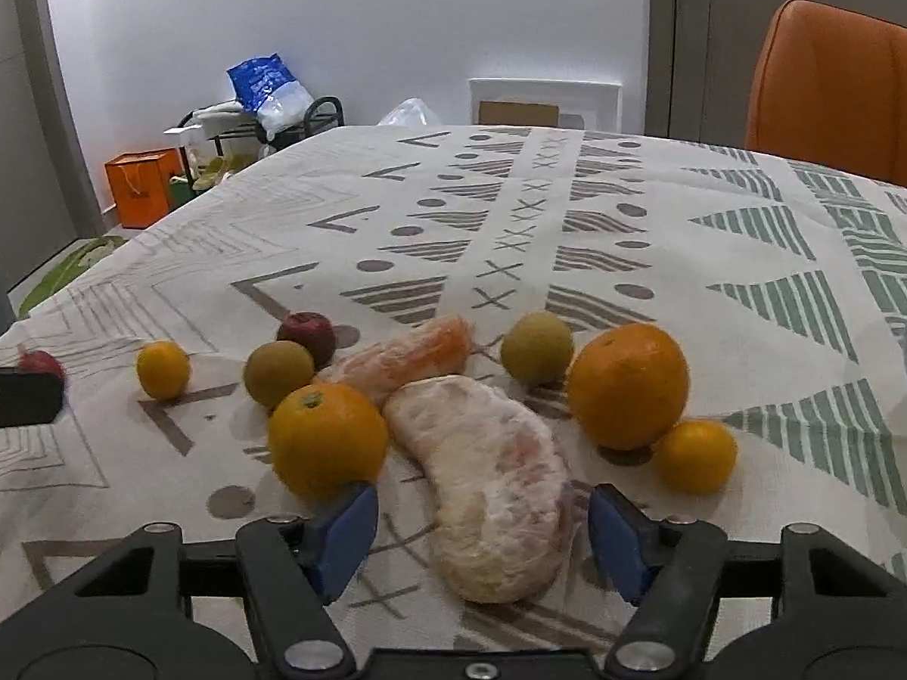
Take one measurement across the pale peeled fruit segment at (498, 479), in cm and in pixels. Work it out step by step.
True span ≈ 3.8 cm
Edges: (438, 500), (562, 457)
Span in pixels = sqrt((562 - 438)^2 + (500 - 457)^2) = 131 px
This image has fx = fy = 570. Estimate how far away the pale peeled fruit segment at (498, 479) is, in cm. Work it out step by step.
Distance = focal length * true span / span in pixels = 570 * 3.8 / 131 = 16.5 cm
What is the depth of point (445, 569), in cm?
14.7
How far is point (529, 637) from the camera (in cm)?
13.5
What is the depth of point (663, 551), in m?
0.090
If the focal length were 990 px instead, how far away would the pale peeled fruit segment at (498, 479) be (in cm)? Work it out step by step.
Distance = focal length * true span / span in pixels = 990 * 3.8 / 131 = 28.7 cm
